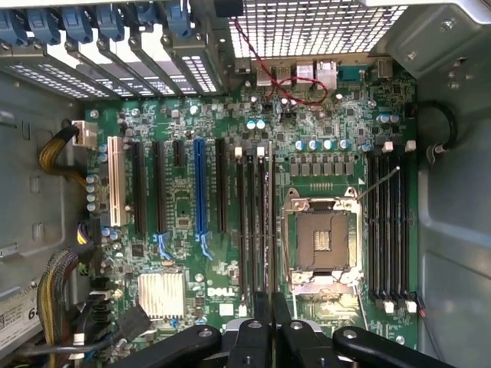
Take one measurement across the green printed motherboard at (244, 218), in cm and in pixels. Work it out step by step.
Real size ≈ 30.7 cm
Edge pixels: (102, 224), (415, 212)
Apparent size = √((415 − 102)² + (224 − 212)²) = 313 px
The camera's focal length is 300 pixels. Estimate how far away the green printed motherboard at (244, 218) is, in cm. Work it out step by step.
Distance = focal length × real size / apparent size = 300 × 30.7 / 313 = 29.4 cm
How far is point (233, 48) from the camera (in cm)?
23.7
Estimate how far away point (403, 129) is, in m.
0.286
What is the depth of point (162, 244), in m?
0.288
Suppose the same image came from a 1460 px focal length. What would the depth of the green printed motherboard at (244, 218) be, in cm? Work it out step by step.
Distance = focal length × real size / apparent size = 1460 × 30.7 / 313 = 143.2 cm
